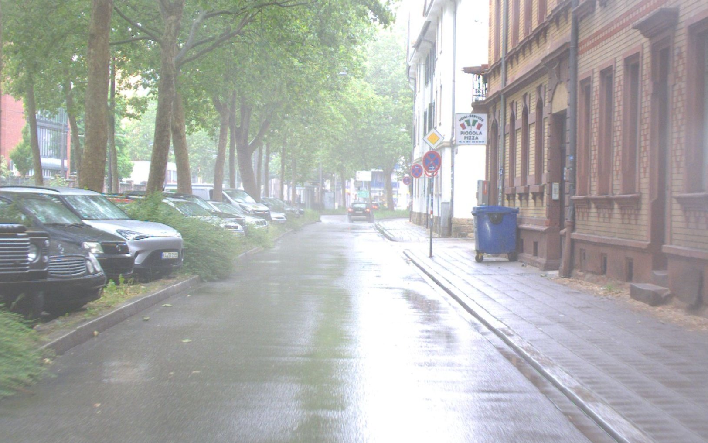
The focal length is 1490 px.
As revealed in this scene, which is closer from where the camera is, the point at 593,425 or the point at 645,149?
the point at 593,425

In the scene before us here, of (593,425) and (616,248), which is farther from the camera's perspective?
(616,248)

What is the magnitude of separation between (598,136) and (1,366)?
17.4 meters

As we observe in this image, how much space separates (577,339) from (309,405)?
532cm

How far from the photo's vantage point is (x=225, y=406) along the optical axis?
36.8ft

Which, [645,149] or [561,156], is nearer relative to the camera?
[645,149]

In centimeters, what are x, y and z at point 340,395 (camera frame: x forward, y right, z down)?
(1188, -10, 138)

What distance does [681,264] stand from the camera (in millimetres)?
20497

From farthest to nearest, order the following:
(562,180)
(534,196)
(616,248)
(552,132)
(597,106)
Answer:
(534,196) > (552,132) > (562,180) > (597,106) > (616,248)

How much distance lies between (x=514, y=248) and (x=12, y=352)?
975 inches

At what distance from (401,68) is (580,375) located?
26621mm

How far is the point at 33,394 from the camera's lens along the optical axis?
1116 centimetres

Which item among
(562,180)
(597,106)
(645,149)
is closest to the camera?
(645,149)

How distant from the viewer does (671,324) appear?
17310mm

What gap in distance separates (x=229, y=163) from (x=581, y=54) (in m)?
33.1

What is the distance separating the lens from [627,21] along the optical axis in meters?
23.7

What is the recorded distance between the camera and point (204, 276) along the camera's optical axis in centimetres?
2639

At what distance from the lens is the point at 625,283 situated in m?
23.4

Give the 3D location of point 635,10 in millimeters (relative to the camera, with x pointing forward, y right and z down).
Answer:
(22980, 4337, -3217)

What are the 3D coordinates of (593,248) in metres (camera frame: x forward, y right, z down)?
(26.81, 4.29, 0.49)

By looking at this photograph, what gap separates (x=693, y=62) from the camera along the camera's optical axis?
19.1 metres

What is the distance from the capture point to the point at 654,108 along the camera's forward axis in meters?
21.5

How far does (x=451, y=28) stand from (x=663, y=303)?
151 feet
